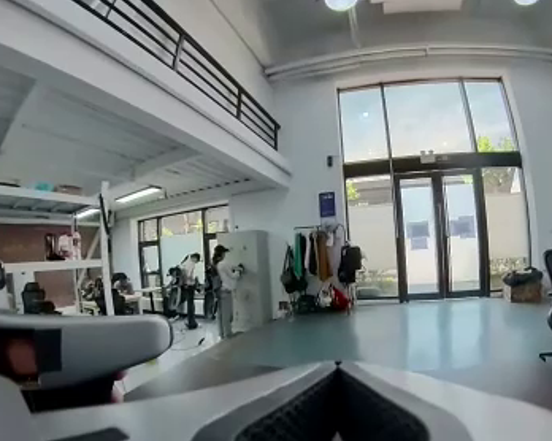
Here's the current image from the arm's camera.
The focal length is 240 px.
Guess how far point <479, 319> is from the lens. [metres] Format: JSON Answer: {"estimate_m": 2.27}
Quick one: depth of point <438, 199>? [metres] Format: JSON Answer: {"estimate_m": 3.70}
How far is point <300, 284> from me, looking through this camera? [metres] Format: JSON Answer: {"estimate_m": 4.03}
What's the depth to point <311, 286>? [metres] Format: JSON Answer: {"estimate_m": 4.01}
Can you tell if point <340, 61> is more than 2 m away from the camera? Format: JSON Answer: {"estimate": true}
what's the real distance point <438, 199> to point <262, 318>
[metres] Format: JSON Answer: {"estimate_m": 3.90}
